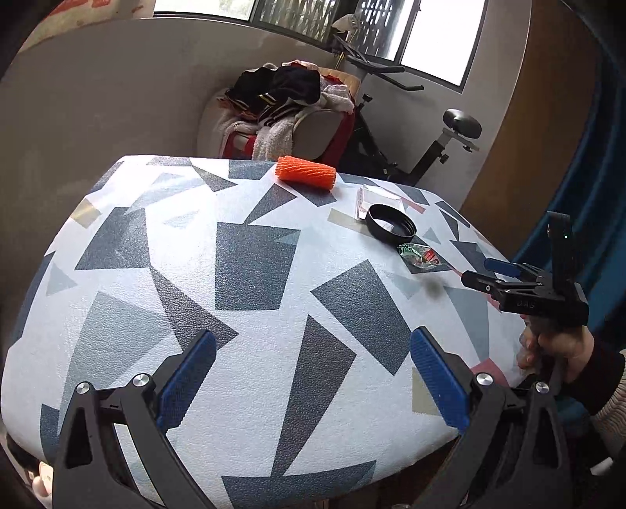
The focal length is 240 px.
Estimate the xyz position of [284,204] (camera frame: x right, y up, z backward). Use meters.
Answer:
(-0.045, 0.094, -0.393)

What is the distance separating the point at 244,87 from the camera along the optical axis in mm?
800

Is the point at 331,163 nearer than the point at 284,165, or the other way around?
the point at 284,165

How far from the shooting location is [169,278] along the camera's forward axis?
0.732ft

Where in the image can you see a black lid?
[390, 226]

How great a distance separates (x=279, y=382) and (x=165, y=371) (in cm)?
12.4

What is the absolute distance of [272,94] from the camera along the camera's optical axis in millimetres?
735

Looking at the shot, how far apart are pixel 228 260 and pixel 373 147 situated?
1.151m

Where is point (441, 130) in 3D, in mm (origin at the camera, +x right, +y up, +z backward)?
(733, 734, -1072)

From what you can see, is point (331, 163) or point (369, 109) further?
point (369, 109)

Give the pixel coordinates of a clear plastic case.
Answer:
(376, 196)

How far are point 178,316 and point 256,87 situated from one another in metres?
0.997

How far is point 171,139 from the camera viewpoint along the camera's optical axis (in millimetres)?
885

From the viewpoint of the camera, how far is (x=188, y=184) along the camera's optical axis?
0.371 meters

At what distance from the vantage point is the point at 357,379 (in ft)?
0.642

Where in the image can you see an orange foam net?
[306, 178]

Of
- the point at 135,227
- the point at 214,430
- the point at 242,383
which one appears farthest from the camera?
the point at 135,227

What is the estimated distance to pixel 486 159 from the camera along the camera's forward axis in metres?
0.610

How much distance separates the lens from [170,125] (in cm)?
83.6

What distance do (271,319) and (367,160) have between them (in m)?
1.134

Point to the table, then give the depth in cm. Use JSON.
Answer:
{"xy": [250, 298], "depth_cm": 23.7}
